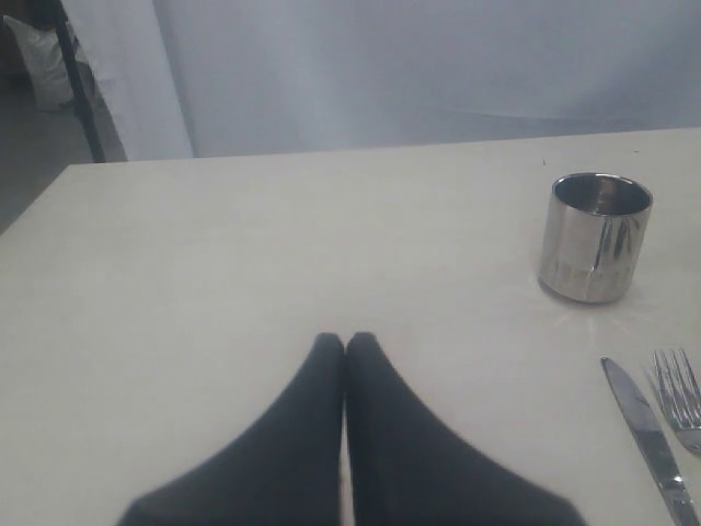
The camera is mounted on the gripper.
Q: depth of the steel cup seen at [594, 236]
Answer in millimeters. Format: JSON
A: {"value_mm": 375}
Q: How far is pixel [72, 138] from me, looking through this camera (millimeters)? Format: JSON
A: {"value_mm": 2540}
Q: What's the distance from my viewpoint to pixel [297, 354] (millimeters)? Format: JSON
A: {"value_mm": 384}
